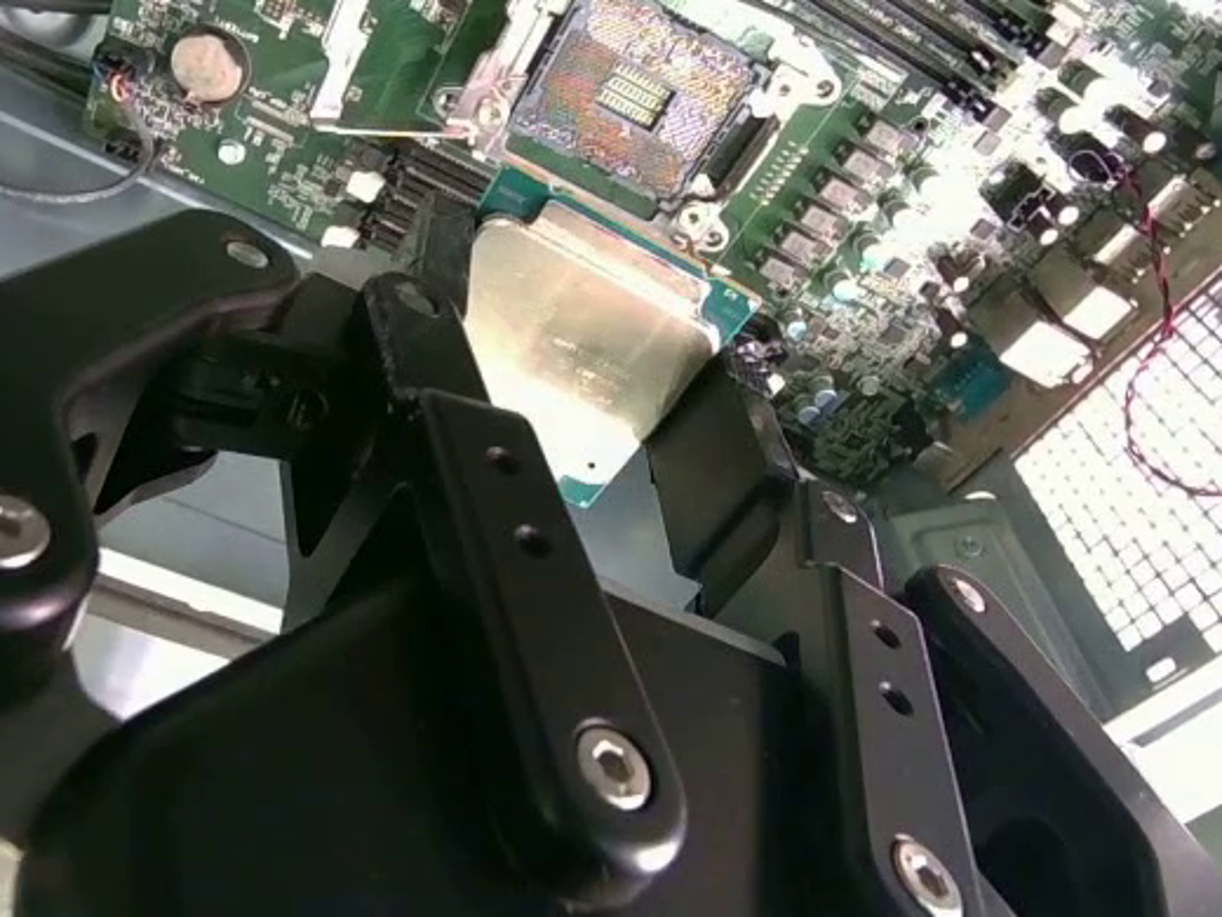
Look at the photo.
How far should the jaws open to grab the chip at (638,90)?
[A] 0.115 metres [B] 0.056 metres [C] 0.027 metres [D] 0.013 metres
B
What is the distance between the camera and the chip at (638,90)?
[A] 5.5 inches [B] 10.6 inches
B
